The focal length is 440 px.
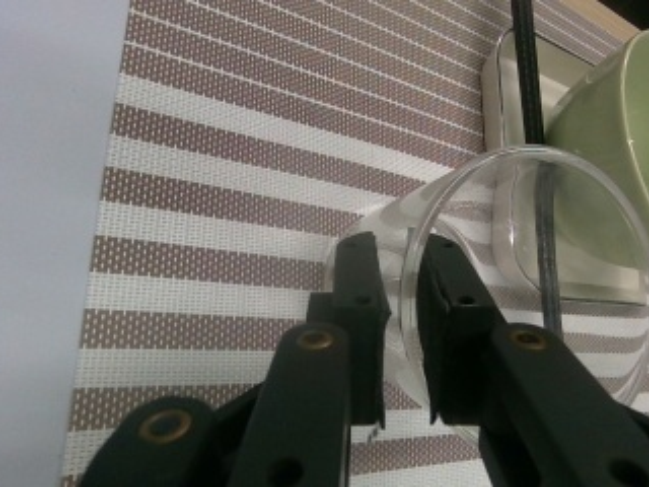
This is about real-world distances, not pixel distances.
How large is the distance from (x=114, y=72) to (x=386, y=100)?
11.4 cm

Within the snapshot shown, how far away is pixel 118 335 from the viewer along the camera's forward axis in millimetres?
138

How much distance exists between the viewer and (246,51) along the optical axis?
17.8cm

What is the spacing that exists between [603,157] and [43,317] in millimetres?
216

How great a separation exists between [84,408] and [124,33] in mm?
124

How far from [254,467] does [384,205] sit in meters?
0.154

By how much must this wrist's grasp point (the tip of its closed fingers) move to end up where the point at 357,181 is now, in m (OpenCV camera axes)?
(-0.002, -0.034, 0.077)

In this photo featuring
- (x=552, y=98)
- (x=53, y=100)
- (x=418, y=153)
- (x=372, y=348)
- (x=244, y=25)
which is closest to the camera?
(x=372, y=348)

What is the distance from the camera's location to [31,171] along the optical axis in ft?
0.450

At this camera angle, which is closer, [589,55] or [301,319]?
[301,319]

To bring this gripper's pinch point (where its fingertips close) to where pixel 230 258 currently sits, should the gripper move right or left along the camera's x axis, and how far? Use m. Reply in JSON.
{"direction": "left", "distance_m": 0.050}

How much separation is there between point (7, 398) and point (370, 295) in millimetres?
109

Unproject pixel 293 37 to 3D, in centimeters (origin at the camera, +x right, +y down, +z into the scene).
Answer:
(-1.3, -8.8, 18.9)

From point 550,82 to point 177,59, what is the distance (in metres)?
0.224

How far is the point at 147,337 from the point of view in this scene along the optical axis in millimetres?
142

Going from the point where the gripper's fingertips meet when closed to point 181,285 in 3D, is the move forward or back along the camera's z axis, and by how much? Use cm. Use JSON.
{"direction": "forward", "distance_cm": 3.7}

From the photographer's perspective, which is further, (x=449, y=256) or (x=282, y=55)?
(x=282, y=55)

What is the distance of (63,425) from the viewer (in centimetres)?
12.8

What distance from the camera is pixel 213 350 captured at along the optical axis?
0.492 ft

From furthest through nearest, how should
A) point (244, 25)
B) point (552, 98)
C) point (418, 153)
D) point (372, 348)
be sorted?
point (552, 98), point (418, 153), point (244, 25), point (372, 348)

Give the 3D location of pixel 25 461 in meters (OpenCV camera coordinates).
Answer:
(-0.080, 0.059, 0.123)

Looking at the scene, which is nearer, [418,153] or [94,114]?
[94,114]

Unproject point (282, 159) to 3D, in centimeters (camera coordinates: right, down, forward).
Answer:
(-1.6, -3.3, 17.5)

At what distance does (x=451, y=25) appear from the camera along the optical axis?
23.9 centimetres

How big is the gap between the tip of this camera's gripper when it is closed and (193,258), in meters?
0.073

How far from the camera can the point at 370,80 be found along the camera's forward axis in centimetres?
20.4

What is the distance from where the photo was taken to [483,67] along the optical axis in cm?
24.2
